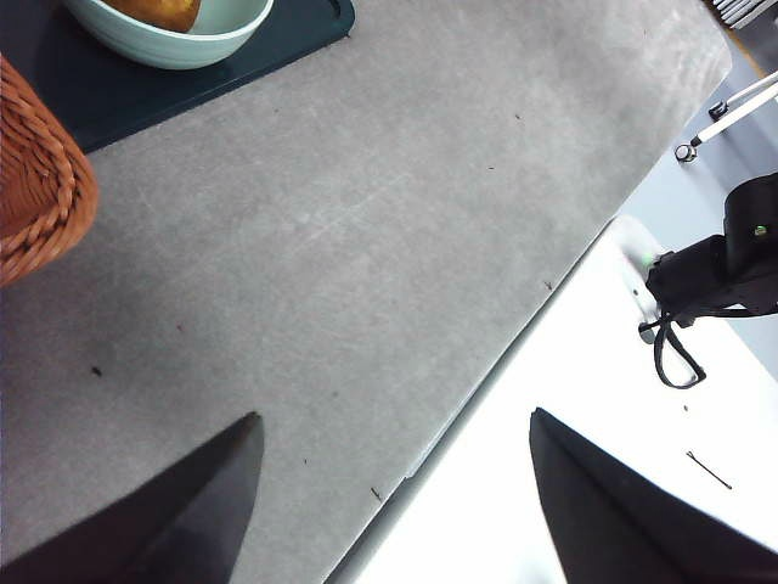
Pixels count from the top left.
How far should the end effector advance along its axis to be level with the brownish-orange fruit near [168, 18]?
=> Approx. 24cm.
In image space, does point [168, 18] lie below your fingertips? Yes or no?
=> No.
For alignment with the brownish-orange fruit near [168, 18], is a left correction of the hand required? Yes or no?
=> Yes.
